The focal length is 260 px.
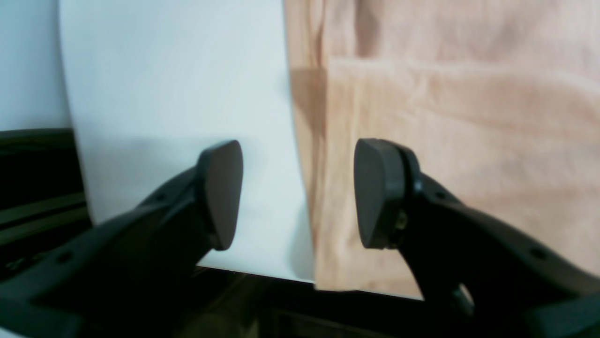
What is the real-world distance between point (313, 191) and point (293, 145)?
42 millimetres

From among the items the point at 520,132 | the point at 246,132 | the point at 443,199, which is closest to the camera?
the point at 443,199

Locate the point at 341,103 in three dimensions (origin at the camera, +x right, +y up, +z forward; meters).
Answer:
(0.027, 0.052, 0.194)

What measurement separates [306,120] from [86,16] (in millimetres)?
268

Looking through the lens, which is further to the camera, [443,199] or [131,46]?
[131,46]

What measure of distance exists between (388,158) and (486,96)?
0.129 metres

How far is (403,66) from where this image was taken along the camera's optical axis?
0.177m

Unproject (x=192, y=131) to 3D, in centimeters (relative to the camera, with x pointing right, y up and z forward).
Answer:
(-10.8, 3.9, 24.4)

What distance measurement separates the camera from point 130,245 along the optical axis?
2.44 inches

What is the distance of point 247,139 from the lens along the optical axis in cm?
22.5

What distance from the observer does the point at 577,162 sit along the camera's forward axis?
15.2 cm

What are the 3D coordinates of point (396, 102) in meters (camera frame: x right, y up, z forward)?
(0.065, 0.049, 0.182)

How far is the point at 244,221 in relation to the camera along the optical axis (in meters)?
0.243

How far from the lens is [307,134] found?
0.677ft

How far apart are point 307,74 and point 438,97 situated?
0.314ft

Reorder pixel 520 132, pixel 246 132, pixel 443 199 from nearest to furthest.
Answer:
1. pixel 443 199
2. pixel 520 132
3. pixel 246 132

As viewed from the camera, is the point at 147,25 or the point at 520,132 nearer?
the point at 520,132

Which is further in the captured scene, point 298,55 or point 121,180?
point 121,180

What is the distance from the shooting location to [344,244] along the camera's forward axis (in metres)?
0.210

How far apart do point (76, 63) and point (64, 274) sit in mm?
335

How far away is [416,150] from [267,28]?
5.89 inches

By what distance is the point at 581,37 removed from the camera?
14.1 cm

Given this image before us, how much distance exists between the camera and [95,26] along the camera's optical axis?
0.262m
